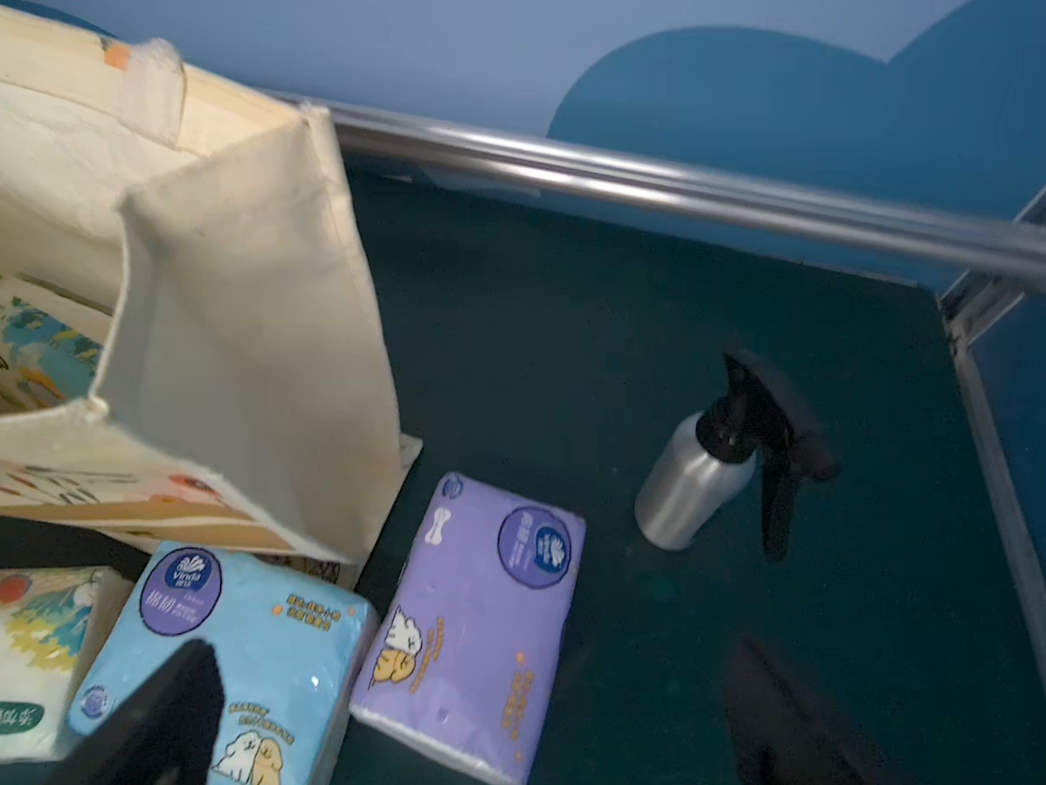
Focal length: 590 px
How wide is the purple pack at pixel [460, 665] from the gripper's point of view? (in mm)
Something like 99 millimetres.

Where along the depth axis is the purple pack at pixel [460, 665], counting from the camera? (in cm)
Roughly 33 centimetres from the viewpoint.

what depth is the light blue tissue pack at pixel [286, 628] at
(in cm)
Close to 33 centimetres.

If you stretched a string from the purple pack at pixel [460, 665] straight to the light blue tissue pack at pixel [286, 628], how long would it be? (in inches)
Around 4 inches.

